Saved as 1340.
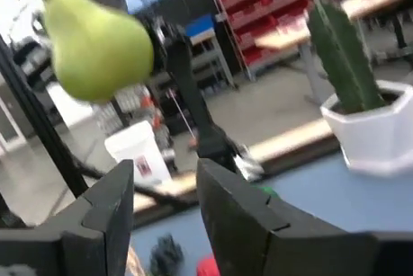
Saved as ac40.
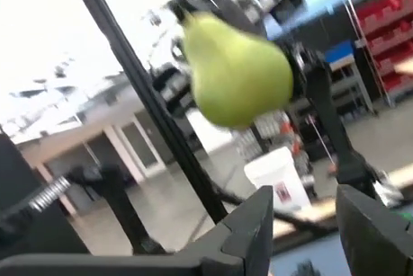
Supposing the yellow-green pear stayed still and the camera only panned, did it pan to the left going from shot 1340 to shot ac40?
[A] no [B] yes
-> B
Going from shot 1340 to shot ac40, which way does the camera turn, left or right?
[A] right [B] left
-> B
